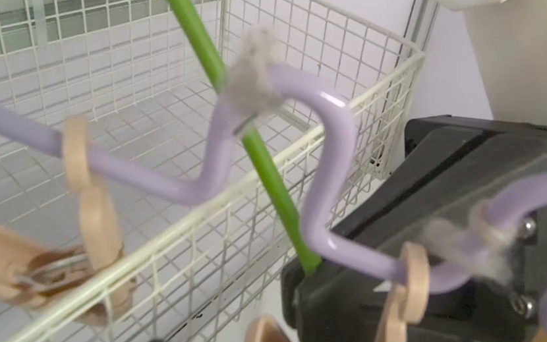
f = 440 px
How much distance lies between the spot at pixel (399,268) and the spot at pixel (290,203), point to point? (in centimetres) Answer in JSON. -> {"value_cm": 3.0}
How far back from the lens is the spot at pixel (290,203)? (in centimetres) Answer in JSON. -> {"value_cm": 10.9}
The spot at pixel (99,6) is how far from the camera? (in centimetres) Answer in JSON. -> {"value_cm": 23.5}
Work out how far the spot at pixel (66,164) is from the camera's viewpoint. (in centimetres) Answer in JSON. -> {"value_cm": 8.4}
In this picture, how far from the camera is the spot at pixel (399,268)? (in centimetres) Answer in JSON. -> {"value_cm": 9.1}
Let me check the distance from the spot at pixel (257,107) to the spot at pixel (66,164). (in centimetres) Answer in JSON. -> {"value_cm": 3.9}
